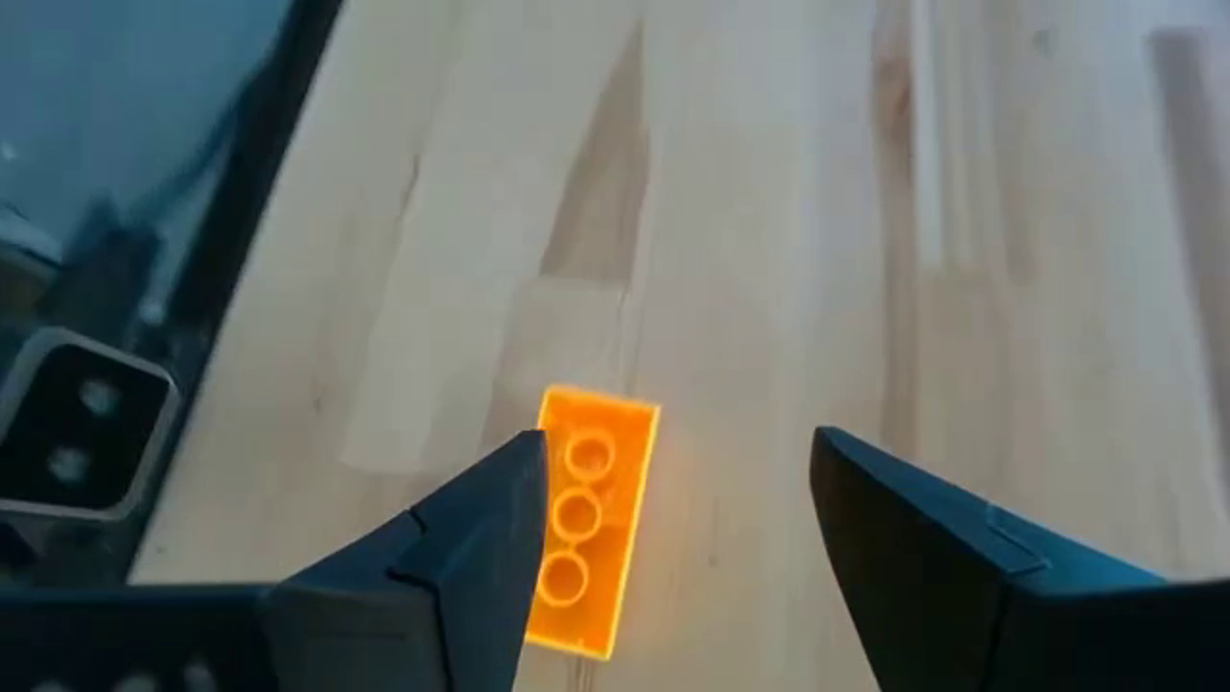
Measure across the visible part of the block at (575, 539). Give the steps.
Real span ≈ 6.5 cm
Endpoints: (554, 648), (603, 395)
Apparent span = √((603 − 554)² + (648 − 395)²) = 258 px
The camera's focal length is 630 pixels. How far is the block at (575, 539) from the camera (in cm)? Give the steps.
Depth = focal length × real span / apparent span = 630 × 6.5 / 258 = 15.9 cm
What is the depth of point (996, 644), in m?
0.06
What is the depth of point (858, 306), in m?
0.20
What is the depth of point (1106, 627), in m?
0.05
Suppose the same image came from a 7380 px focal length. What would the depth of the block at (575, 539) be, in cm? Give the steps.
Depth = focal length × real span / apparent span = 7380 × 6.5 / 258 = 185.9 cm
